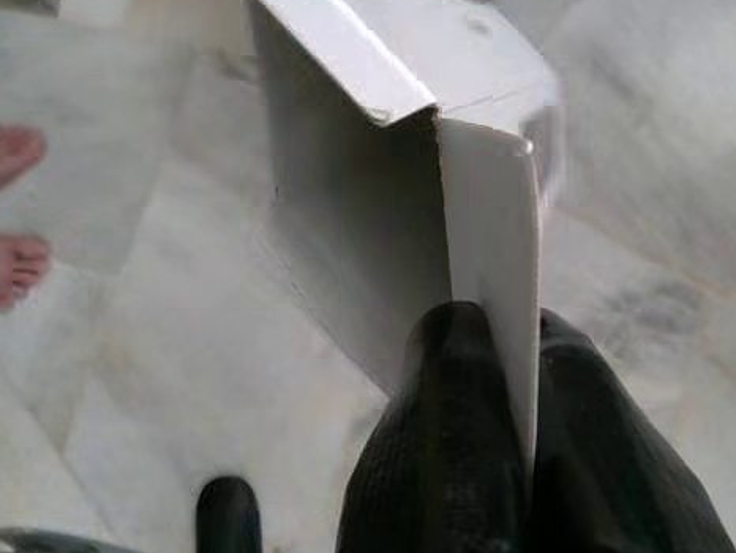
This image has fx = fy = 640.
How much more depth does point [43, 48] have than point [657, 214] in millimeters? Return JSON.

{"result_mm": 207}

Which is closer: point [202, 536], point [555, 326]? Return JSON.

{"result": "point [555, 326]"}

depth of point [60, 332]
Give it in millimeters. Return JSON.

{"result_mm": 776}

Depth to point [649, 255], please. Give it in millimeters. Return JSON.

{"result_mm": 680}

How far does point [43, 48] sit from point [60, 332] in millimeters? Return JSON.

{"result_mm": 409}

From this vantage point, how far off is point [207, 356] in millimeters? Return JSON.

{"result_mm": 731}

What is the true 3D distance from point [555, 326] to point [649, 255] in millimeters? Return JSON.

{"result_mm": 664}

